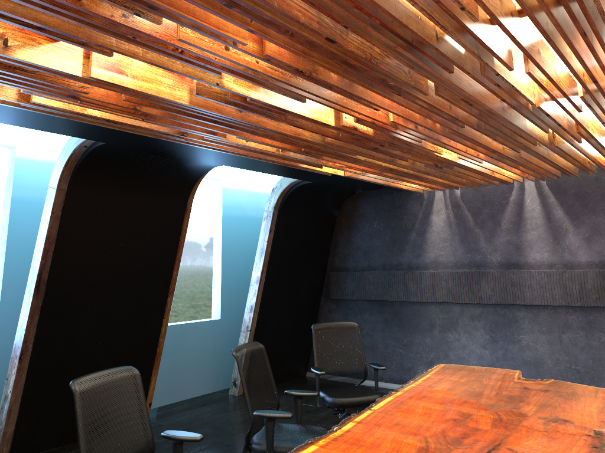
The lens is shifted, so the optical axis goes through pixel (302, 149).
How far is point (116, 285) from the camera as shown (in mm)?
5823

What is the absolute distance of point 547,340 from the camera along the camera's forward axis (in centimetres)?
669

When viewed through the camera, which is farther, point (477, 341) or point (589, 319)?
point (477, 341)

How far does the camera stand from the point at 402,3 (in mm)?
2355

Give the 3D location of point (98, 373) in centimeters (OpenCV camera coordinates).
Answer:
(-127, 139, 322)

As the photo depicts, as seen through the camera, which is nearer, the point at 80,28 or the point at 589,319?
the point at 80,28

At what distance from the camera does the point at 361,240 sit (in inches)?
340

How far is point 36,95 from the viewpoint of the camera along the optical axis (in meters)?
3.23

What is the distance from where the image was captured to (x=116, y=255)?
577 centimetres

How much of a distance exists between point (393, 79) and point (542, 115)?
153 cm

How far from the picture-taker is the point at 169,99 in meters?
3.33

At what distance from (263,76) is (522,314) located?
5.67 m

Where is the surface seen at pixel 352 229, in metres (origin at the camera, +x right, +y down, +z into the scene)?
(0.85, 1.37, 8.78)

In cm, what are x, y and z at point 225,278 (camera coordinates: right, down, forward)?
(-125, 210, 838)

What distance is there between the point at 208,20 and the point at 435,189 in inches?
233

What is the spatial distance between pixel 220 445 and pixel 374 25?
499 centimetres

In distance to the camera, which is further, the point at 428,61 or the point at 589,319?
the point at 589,319

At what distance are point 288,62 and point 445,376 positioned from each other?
359cm

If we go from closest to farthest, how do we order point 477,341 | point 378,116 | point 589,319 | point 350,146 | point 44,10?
point 44,10 < point 378,116 < point 350,146 < point 589,319 < point 477,341

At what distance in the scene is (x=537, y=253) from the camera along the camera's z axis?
693 centimetres

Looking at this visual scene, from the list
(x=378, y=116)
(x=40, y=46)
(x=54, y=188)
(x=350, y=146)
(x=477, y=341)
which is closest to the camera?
(x=40, y=46)

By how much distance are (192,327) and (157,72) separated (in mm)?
5485

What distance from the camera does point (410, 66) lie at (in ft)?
9.42
